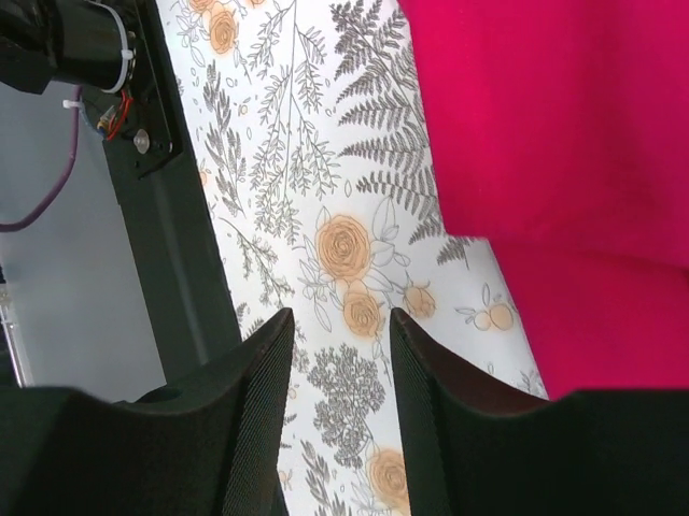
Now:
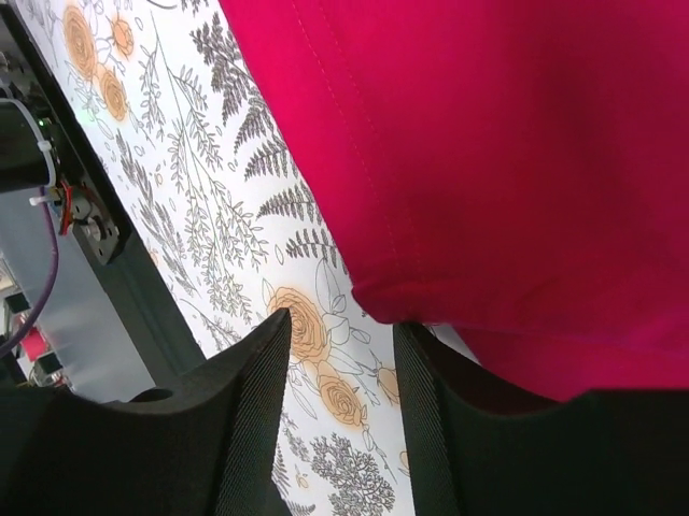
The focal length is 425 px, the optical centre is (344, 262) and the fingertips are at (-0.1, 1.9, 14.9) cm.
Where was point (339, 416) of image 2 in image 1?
[355, 328]
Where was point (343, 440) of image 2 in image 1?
[352, 350]
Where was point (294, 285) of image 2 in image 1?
[353, 214]
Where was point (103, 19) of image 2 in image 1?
out of view
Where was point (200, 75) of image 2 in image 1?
[327, 38]
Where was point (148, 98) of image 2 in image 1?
[262, 42]
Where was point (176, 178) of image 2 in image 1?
[263, 112]
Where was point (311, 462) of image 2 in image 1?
[309, 373]
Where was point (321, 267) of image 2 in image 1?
[385, 202]
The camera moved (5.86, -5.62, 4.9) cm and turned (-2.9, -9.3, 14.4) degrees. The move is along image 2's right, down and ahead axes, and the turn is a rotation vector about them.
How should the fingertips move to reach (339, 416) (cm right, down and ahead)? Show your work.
In image 1: (355, 328)
Lens distortion: small
Without the rotation = (355, 328) rotated by (2.9, 9.3, -14.4) degrees = (438, 294)
Parallax in y = 294 − 416 = -122 px
Pixels from centre = 294 − 262 = 32 px
Depth = (focal length × move down − pixels from centre × move ahead) ÷ parallax = (425 × (-5.62) − 32 × 4.9) ÷ (-122) = (-2388.5 − 156.8) ÷ (-122) = -2545.3 ÷ (-122) = 20.9 cm
Right of the camera = (x − centre x) × depth ÷ focal length = (339 − 344) × 20.9 ÷ 425 = -0.2 cm
Down from the camera = (y − centre y) × depth ÷ focal length = (416 − 262) × 20.9 ÷ 425 = 7.6 cm
Offset = (right, down, depth) − fingertips = (-0.2, 7.6, 20.9) − (-0.1, 1.9, 14.9) = (-0.1, 5.7, 6.0) cm
Between the fingers? no
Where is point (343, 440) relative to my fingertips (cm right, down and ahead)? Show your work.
In image 1: (352, 350)
Lens distortion: small
Without the rotation = (352, 350) rotated by (2.9, 9.3, -14.4) degrees = (440, 316)
Parallax in y = 316 − 440 = -124 px
Pixels from centre = 316 − 262 = 54 px
Depth = (focal length × move down − pixels from centre × move ahead) ÷ parallax = (425 × (-5.62) − 54 × 4.9) ÷ (-124) = (-2388.5 − 264.6) ÷ (-124) = -2653.1 ÷ (-124) = 21.4 cm
Right of the camera = (x − centre x) × depth ÷ focal length = (343 − 344) × 21.4 ÷ 425 = -0.1 cm
Down from the camera = (y − centre y) × depth ÷ focal length = (440 − 262) × 21.4 ÷ 425 = 9.0 cm
Offset = (right, down, depth) − fingertips = (-0.1, 9.0, 21.4) − (-0.1, 1.9, 14.9) = (0.0, 7.1, 6.5) cm
Between the fingers? no
